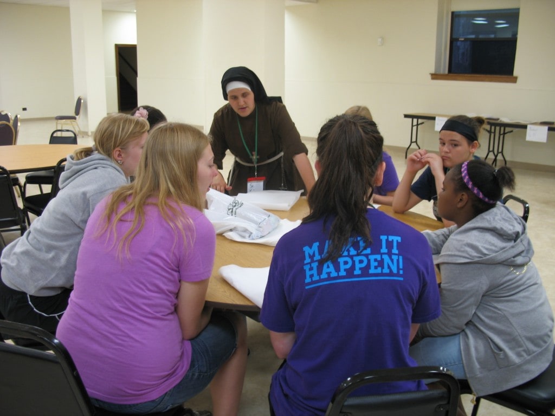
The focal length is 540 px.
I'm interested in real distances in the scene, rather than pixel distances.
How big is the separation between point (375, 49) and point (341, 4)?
110cm

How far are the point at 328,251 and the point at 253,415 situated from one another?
1.37 metres

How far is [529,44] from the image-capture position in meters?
7.97

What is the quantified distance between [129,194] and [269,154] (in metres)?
1.77

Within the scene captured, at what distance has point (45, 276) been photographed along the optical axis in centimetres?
193

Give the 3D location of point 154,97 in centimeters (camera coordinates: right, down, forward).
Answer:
(-278, -249, 1217)

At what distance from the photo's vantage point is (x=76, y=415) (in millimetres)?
1401

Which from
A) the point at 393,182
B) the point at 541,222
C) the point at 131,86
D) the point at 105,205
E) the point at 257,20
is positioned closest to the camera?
the point at 105,205

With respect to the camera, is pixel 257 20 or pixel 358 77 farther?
pixel 358 77

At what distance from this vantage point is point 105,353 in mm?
1499

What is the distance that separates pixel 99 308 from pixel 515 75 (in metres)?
8.15

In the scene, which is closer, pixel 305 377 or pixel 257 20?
pixel 305 377

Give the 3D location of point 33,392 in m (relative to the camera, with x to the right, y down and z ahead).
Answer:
(-0.63, 0.48, 1.39)

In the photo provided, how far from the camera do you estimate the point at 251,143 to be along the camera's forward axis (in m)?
3.26

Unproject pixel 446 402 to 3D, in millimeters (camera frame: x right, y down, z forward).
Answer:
(395, 455, 1263)

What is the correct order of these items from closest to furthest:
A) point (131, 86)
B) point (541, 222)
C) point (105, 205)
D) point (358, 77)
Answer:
point (105, 205) < point (541, 222) < point (358, 77) < point (131, 86)

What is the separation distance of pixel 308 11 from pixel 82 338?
9991mm

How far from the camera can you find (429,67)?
29.7ft

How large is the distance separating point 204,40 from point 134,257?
320 inches

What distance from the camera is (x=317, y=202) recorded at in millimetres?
1344

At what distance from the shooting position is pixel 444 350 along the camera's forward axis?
1746 mm

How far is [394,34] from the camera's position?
936cm

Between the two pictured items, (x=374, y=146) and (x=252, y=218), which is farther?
(x=252, y=218)
